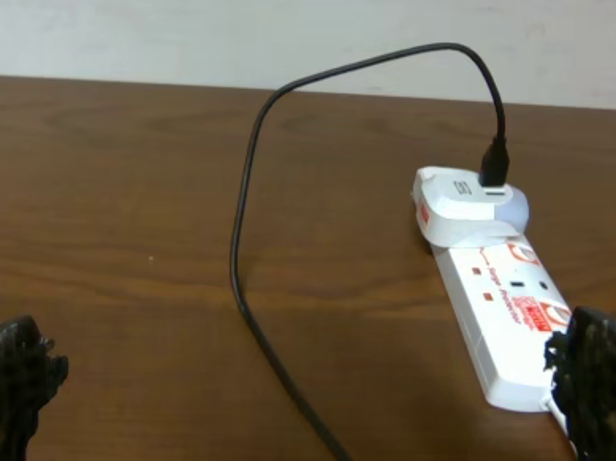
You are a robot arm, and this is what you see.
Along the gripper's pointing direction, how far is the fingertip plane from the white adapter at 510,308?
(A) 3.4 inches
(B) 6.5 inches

(B) 6.5 inches

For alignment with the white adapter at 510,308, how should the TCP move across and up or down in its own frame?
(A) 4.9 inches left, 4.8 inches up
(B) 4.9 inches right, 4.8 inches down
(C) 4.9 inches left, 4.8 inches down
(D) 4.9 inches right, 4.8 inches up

(B) 4.9 inches right, 4.8 inches down

